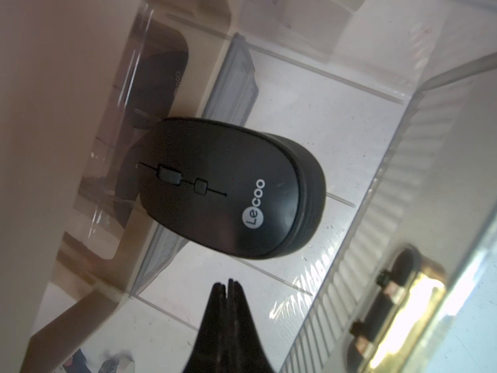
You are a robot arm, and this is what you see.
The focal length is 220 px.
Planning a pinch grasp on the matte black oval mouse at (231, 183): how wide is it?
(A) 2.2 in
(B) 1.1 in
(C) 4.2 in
A

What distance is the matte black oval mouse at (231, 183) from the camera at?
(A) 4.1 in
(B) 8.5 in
A

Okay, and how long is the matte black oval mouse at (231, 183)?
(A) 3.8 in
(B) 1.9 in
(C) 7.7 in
A

